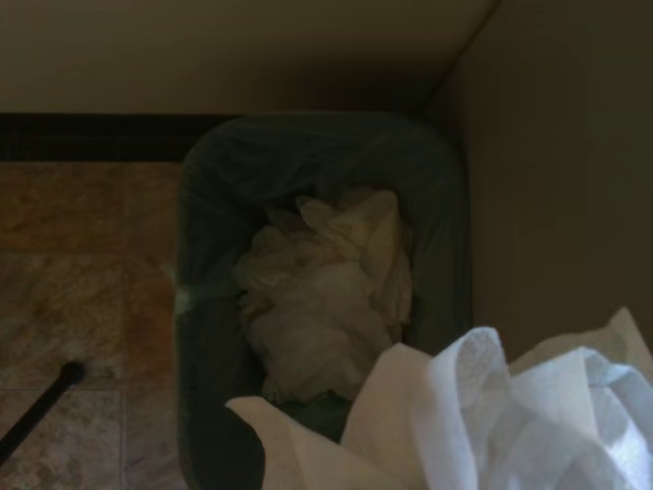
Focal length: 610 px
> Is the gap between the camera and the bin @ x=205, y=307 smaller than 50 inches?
yes
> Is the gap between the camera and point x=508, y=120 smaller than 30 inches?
yes
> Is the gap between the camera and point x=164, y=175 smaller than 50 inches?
yes
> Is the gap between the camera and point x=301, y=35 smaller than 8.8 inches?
no
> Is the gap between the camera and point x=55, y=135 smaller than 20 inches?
no
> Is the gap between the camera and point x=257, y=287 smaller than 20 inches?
no
